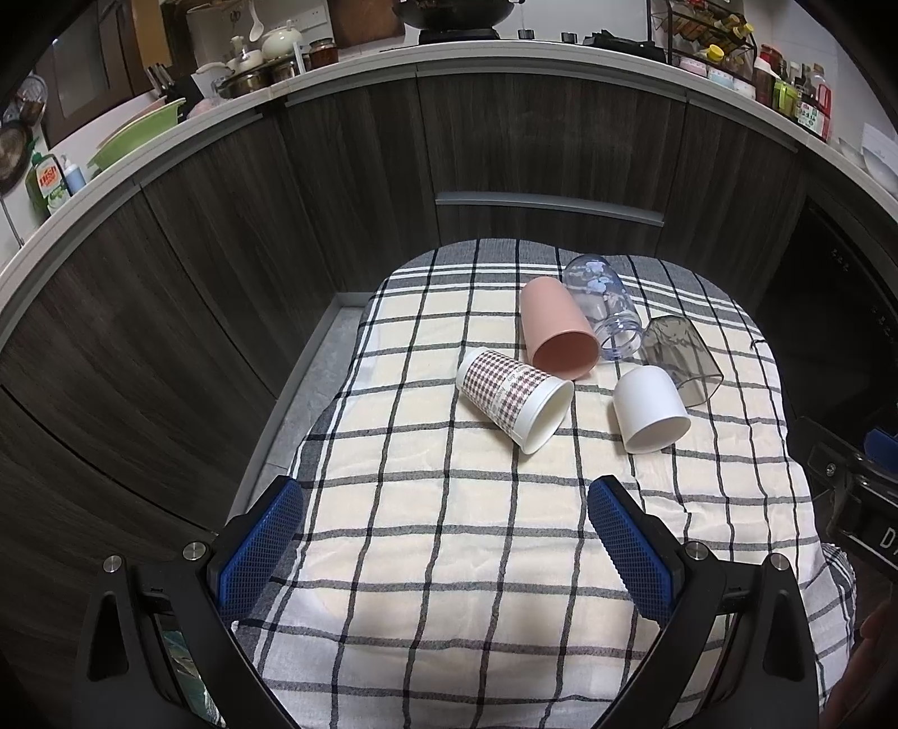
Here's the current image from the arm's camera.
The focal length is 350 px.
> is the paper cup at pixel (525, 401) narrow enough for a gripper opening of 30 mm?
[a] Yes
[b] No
b
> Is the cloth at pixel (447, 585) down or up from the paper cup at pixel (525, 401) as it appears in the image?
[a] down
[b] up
a
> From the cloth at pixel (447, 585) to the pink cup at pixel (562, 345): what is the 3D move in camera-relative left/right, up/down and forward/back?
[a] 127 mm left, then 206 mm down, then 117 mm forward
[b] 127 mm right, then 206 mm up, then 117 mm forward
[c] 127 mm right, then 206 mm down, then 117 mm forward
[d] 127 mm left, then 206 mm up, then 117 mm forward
b
